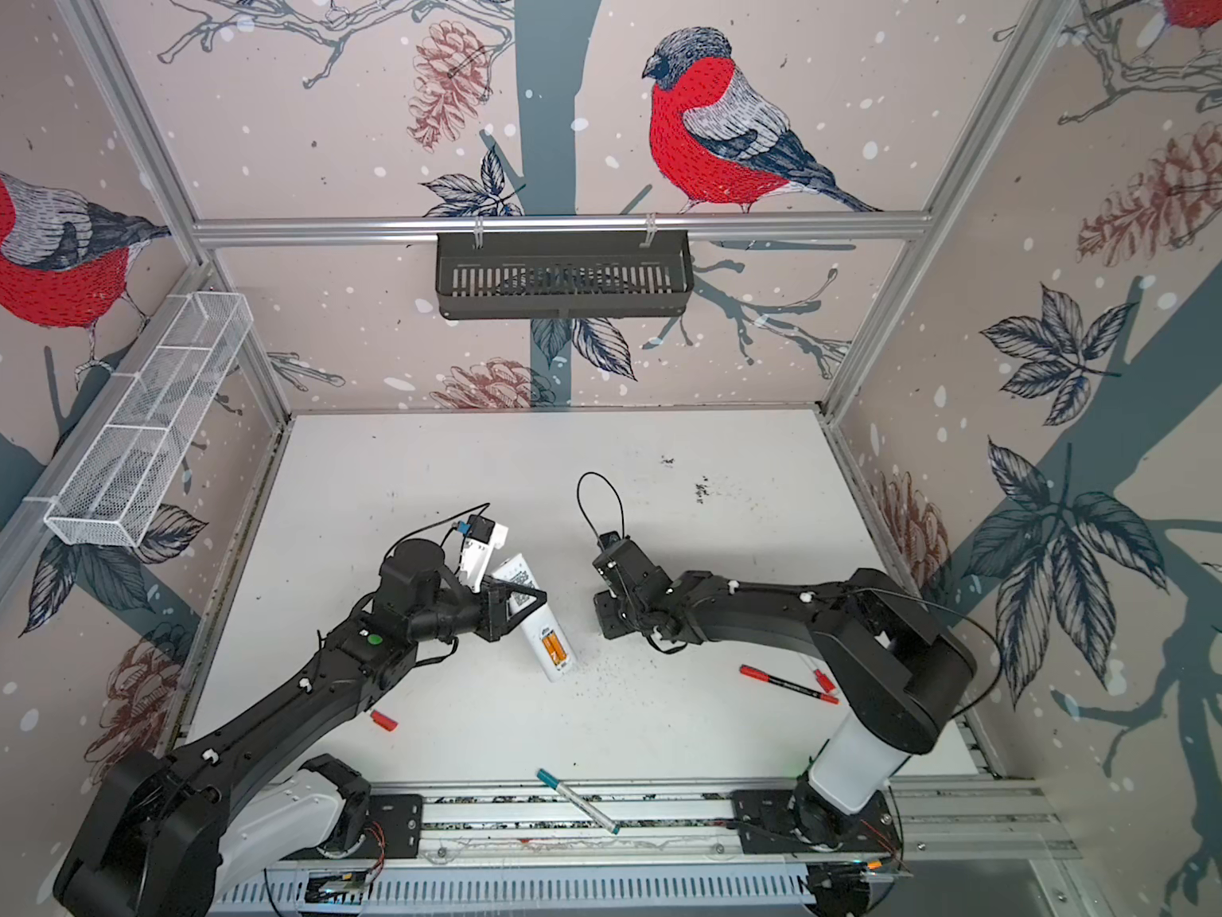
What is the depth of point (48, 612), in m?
0.694
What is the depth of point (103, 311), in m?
0.804
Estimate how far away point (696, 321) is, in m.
1.137
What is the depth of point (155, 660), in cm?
88.4
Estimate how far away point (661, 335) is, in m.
1.171
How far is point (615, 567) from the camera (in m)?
0.754
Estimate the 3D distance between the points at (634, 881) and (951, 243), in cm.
107.0
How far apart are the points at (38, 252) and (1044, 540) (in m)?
1.302
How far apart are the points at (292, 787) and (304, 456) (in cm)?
71.3
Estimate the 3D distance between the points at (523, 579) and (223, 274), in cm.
78.1
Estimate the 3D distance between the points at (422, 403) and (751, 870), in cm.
99.8
